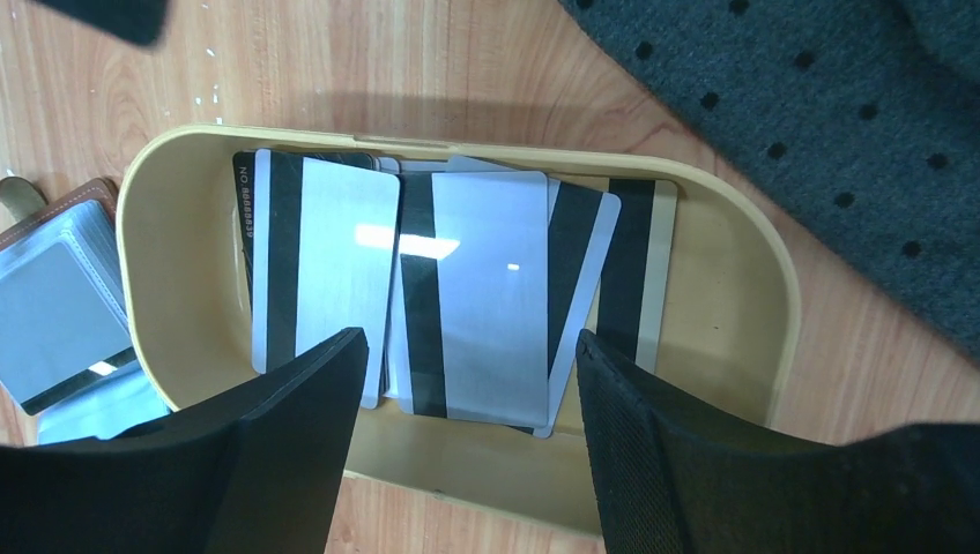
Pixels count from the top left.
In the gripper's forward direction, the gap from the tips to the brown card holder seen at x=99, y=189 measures 0.074m.
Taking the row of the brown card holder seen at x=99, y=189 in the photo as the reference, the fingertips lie below it.
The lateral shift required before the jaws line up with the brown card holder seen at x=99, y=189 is 0.152m to the left.
